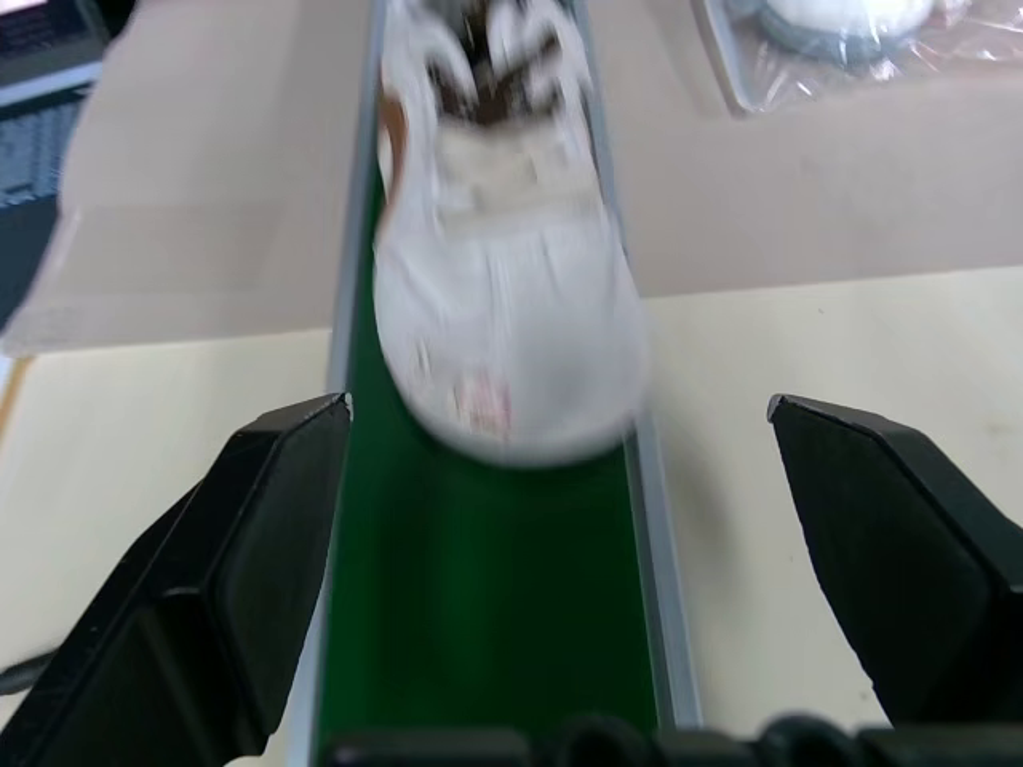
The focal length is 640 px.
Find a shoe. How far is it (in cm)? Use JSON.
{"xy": [808, 24], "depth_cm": 29.1}
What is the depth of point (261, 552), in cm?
6.7
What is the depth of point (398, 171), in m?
0.18
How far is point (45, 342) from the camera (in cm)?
26.3
